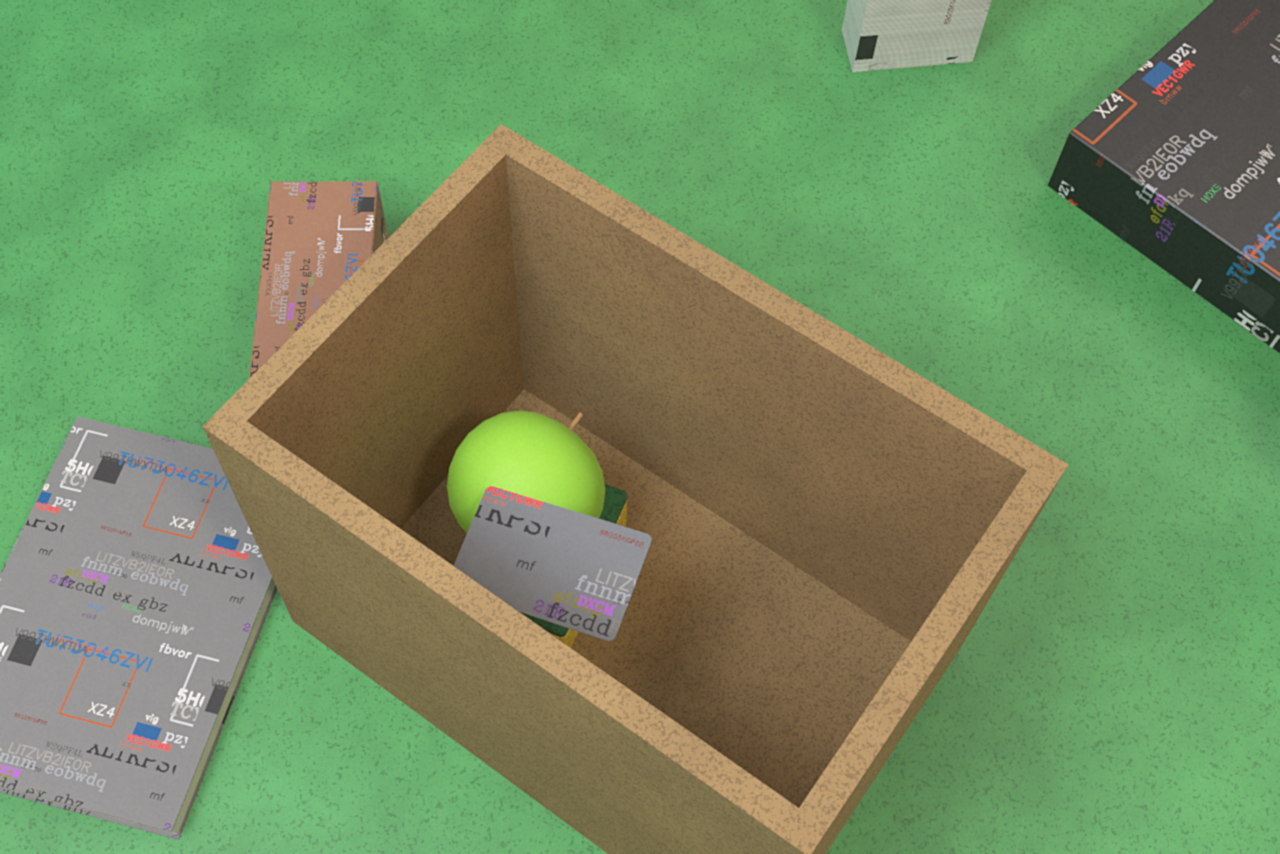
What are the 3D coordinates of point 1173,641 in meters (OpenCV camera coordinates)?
(0.290, 0.117, 0.847)

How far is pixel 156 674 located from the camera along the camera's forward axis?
31.73 inches

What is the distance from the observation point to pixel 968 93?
1.028 meters

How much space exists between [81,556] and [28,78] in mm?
359

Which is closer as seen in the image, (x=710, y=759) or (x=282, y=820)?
(x=710, y=759)

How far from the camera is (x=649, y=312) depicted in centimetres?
74.6

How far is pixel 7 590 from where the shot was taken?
2.709ft

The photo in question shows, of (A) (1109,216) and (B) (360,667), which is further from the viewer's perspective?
(A) (1109,216)

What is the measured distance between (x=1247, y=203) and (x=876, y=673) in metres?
0.365

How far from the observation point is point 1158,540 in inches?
34.48

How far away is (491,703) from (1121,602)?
37.0 cm

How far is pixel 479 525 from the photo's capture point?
744 millimetres

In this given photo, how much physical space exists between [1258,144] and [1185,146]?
4.5 cm

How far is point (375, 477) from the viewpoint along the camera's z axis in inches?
31.29

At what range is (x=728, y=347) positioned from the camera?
724 millimetres

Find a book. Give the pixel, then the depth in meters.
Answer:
[125, 628], 0.817 meters

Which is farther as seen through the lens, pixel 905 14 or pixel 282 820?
pixel 905 14

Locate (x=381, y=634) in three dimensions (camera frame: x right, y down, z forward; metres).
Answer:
(-0.121, 0.097, 0.730)
